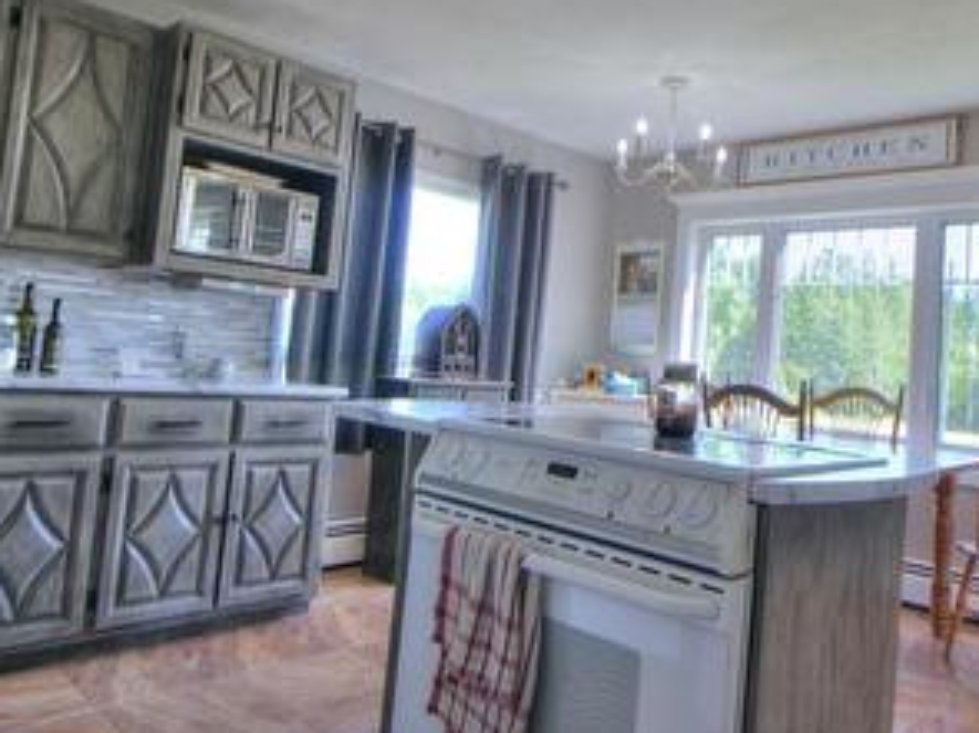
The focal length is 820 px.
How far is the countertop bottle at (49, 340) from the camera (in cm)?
297.7
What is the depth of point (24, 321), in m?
2.953
